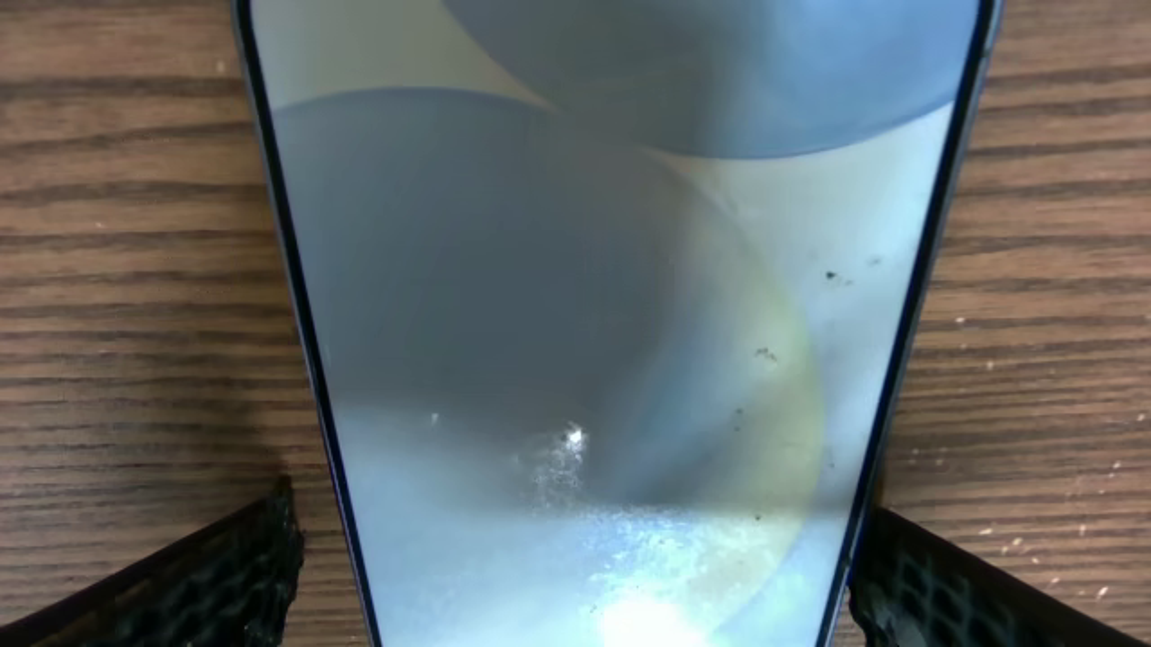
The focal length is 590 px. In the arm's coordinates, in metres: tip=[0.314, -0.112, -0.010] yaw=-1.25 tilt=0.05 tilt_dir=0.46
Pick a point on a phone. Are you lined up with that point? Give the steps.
Phone: at (614, 189)
Going straight down, the gripper lands at: (571, 531)
Gap right in the image ≈ 0.005 m
Gap up in the image ≈ 0.056 m
Image right, in the arm's axes = (cos(yaw), sin(yaw)) = (cos(-1.25), sin(-1.25)) = (0.315, -0.949)
Image up, in the arm's axes = (-sin(yaw), cos(yaw)) = (0.949, 0.315)
Move = gap right * image right + gap up * image up = 0.005 * (0.315, -0.949) + 0.056 * (0.949, 0.315) = (0.055, 0.013) m
New position = tip + move = (0.314, -0.112) + (0.055, 0.013) = (0.369, -0.099) m
Distance to move = sqrt(0.055^2 + 0.013^2) = 0.057 m
Lined up (within 0.02 m)? 0.057 >= 0.02, so no
